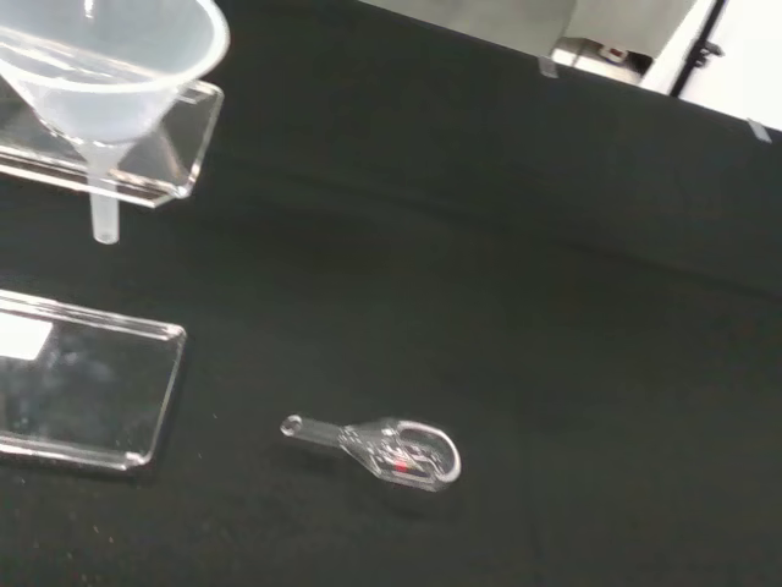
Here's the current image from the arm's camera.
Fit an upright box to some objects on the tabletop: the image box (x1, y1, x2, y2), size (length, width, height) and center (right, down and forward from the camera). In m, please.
1. clear plastic scoop: [281, 415, 461, 492], [0.106, 0.027, 0.022], [-0.010, 0.090, 0.439] m

